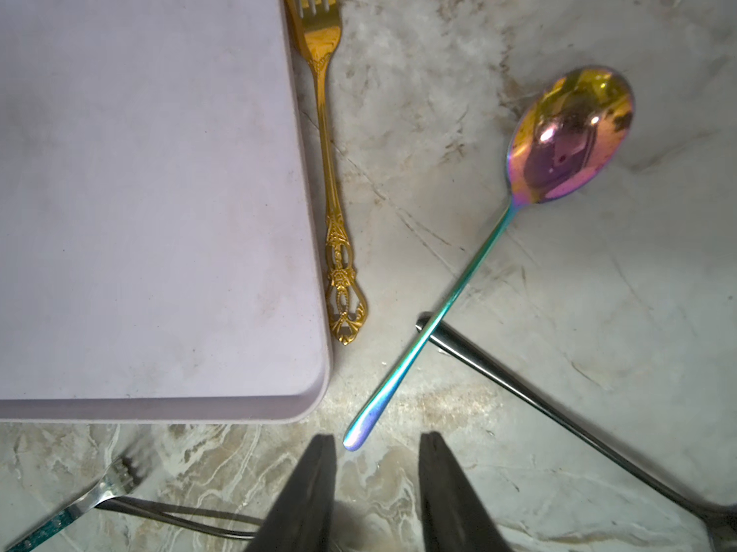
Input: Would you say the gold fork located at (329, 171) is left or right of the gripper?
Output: Left, judging by the image.
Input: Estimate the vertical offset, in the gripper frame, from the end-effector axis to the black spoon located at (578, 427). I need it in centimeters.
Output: Shift 5.1 cm down.
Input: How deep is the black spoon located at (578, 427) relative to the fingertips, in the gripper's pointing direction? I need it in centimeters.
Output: The black spoon located at (578, 427): 4.8 cm.
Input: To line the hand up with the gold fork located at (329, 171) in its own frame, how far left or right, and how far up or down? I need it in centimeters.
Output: The gripper should go 2.7 cm left and 5.0 cm up.
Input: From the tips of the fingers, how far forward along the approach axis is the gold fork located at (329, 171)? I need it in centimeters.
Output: Looks like 11.0 cm.
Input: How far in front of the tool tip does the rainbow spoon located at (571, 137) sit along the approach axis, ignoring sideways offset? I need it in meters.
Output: Around 0.072 m forward.
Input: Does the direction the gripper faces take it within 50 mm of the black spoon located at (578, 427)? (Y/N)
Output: N
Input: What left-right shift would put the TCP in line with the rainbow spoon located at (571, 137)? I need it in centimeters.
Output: Something like 7.3 cm right.
